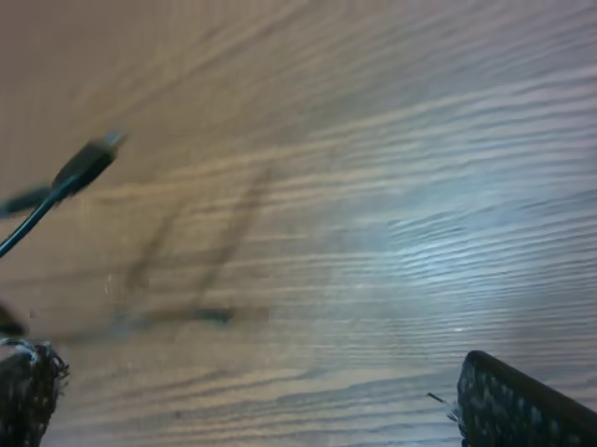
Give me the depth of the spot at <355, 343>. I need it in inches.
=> 10.3in.
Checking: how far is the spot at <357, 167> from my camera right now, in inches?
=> 10.9in.
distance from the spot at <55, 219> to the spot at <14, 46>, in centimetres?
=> 25.3cm.
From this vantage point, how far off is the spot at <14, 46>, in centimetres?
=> 47.0cm.
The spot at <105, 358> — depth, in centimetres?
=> 34.3cm.
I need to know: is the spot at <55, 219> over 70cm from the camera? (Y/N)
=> N.
